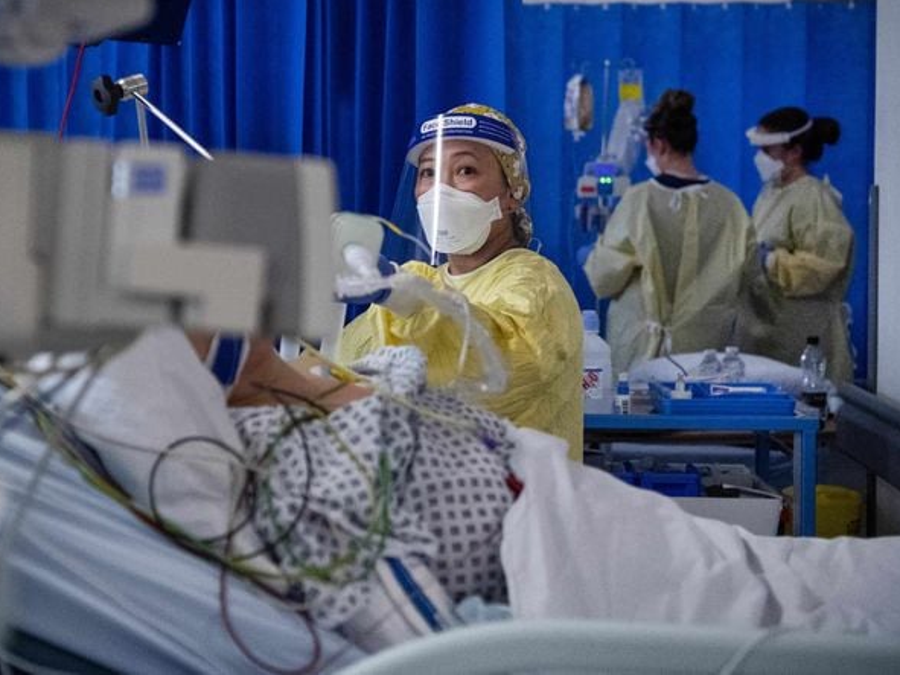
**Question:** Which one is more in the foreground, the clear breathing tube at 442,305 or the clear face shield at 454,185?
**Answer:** The clear breathing tube.

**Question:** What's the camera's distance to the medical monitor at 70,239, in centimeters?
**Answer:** 181.7 cm.

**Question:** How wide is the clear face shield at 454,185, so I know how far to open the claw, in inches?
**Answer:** 8.1 in.

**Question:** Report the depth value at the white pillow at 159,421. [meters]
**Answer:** 2.524 m.

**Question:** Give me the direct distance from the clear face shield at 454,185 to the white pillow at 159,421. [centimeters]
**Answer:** 119.3 cm.

